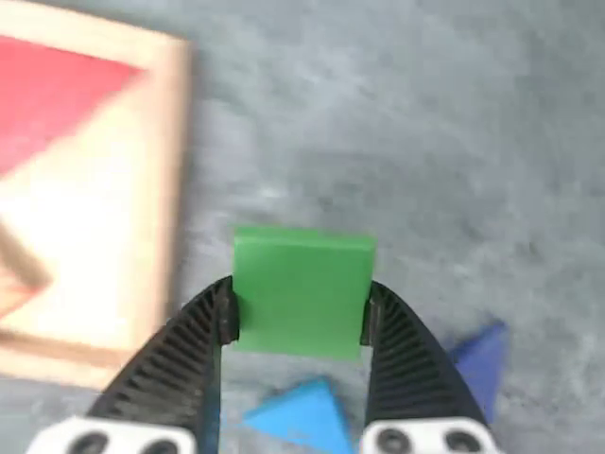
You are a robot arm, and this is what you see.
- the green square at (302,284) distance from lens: 12 cm
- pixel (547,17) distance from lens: 13 cm
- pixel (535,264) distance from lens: 15 cm
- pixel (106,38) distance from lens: 12 cm
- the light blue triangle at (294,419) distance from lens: 16 cm
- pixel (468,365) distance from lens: 16 cm
